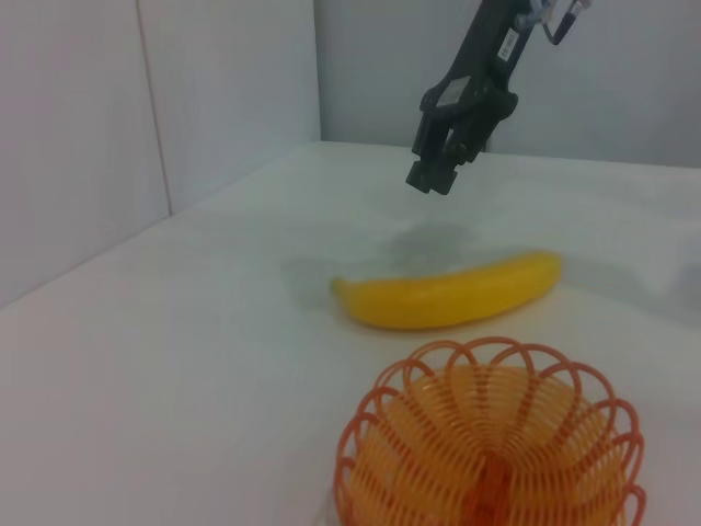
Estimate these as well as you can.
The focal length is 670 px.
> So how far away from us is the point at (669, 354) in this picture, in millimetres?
Maybe 442 millimetres.
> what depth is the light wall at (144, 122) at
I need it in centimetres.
I'd estimate 65.6 centimetres.
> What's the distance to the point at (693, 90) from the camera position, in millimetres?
It's roughly 807 millimetres from the lens.
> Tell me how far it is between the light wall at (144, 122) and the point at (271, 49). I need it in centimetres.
About 25.8 centimetres.
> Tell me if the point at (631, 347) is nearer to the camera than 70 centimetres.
yes
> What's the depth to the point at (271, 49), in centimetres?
Roughly 85.1 centimetres from the viewpoint.
